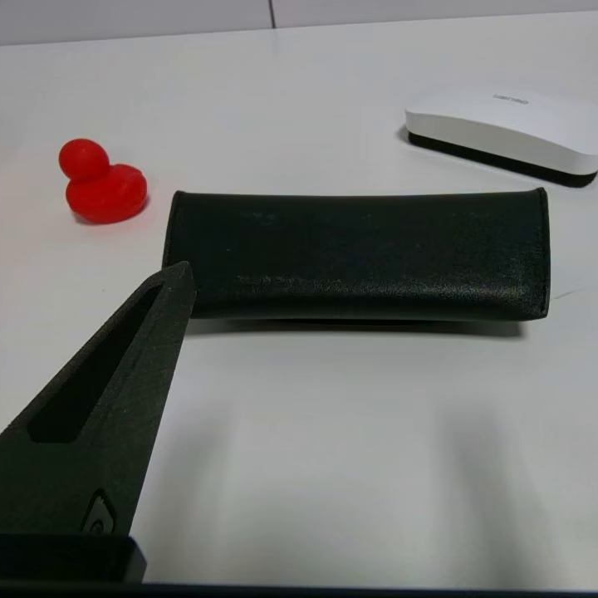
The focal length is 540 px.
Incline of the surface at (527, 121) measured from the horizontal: 3 deg
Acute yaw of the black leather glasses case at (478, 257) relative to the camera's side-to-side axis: 8 deg
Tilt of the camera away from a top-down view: 47 deg
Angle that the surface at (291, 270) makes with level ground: 26 deg
